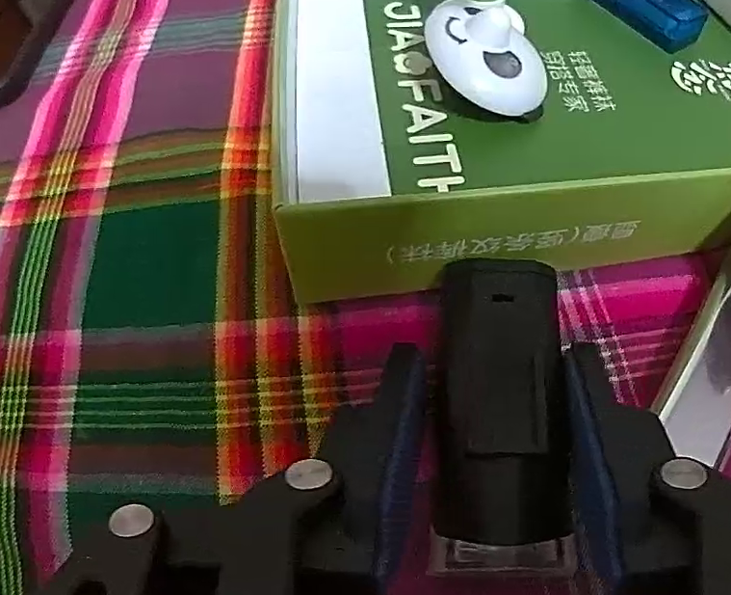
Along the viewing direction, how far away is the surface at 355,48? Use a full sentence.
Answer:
Looking through the camera, the surface at 355,48 is about 18.6 centimeters away.
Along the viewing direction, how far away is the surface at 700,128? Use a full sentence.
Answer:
Looking through the camera, the surface at 700,128 is about 16.5 centimeters away.
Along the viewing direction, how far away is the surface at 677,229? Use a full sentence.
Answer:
Looking through the camera, the surface at 677,229 is about 12.9 centimeters away.
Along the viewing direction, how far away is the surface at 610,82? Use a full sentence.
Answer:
Looking through the camera, the surface at 610,82 is about 17.6 centimeters away.
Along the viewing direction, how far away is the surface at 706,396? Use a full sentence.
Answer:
Looking through the camera, the surface at 706,396 is about 11.5 centimeters away.
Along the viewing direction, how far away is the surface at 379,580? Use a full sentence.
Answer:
Looking through the camera, the surface at 379,580 is about 7.2 centimeters away.
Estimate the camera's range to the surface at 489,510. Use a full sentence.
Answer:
The surface at 489,510 appears at a camera distance of 10.2 centimeters.
